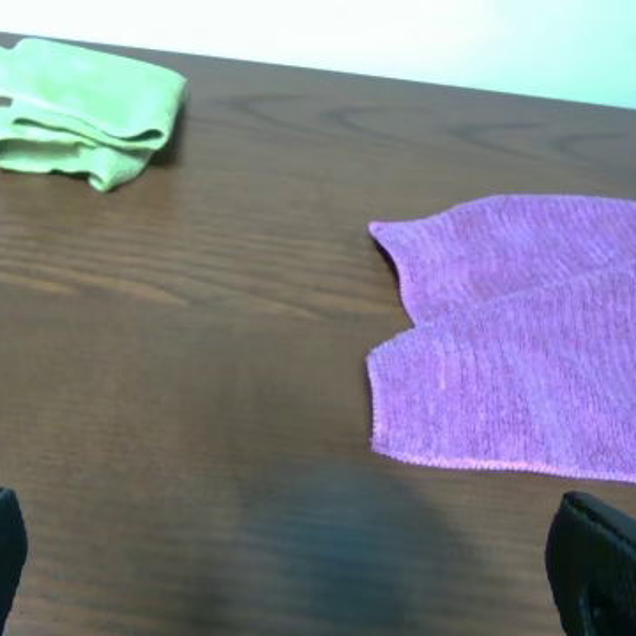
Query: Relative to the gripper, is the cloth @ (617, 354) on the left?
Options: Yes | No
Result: No
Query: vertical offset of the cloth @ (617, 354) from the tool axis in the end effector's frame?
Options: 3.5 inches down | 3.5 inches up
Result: 3.5 inches down
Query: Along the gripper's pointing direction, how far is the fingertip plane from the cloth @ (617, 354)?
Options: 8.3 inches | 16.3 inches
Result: 8.3 inches
